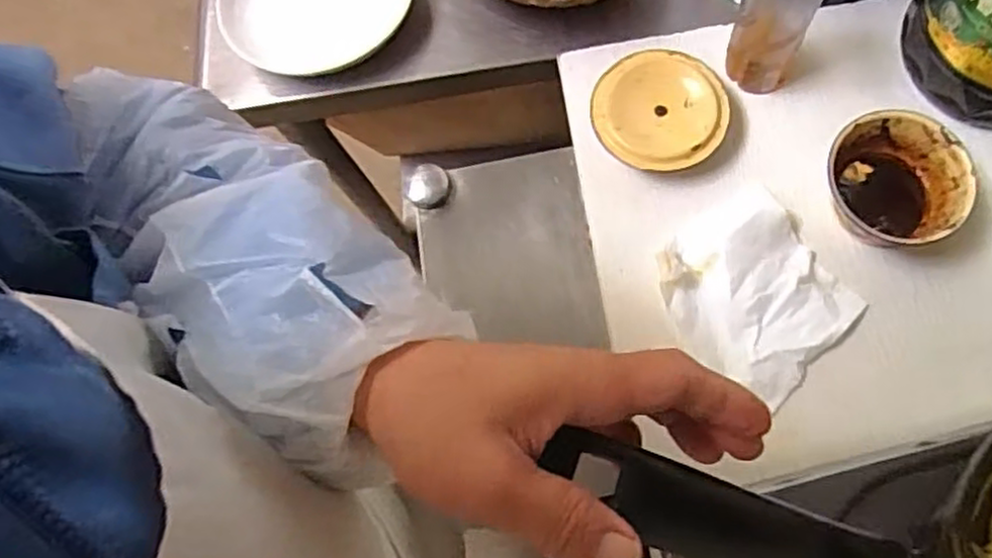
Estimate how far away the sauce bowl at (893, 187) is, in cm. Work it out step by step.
Endpoints: (827, 178), (977, 178)
Physical size ≈ 11.9 cm
Size in pixels = 977 − 827 = 150 px
Focal length ≈ 720 px
Depth = focal length × physical size / size in pixels = 720 × 11.9 / 150 = 57.1 cm
